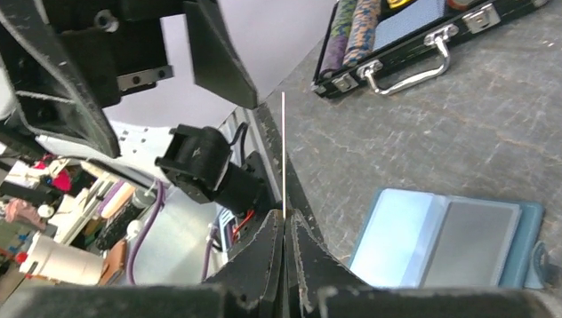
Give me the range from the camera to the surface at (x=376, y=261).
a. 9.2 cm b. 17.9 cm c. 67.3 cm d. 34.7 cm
d
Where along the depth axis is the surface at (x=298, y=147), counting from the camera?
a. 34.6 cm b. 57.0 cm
b
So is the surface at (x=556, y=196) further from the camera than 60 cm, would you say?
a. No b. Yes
a
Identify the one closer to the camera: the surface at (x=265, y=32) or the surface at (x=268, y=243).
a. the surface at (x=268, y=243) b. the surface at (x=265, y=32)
a
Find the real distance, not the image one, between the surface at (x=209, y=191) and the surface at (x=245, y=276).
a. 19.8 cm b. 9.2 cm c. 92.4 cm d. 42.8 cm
d
